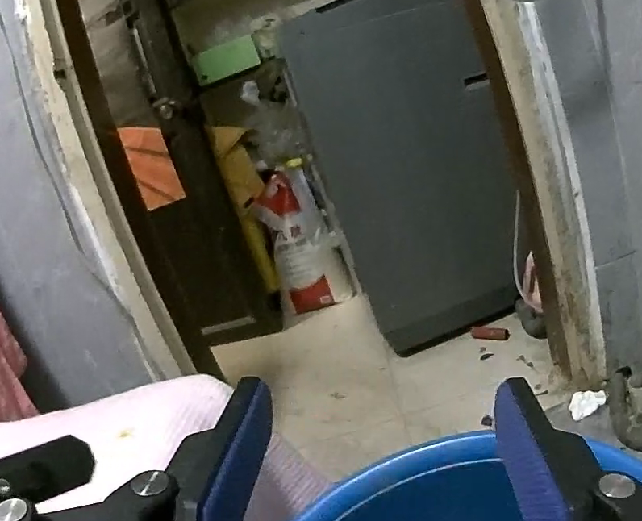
[request] Estimate the camera's range to the spot at <164, 392>. Roughly is fine.
[reply] around 351 mm
[request] In terms of distance to the camera, which is greater: the spot at <149, 189> or the spot at <461, 316>?
[reply] the spot at <149, 189>
[request] Out of the spot at <75, 344> and the spot at <60, 442>, which one is the farther away?
[reply] the spot at <75, 344>
[request] i need the depth for the spot at <381, 131>
Roughly is fine.
[reply] around 1056 mm
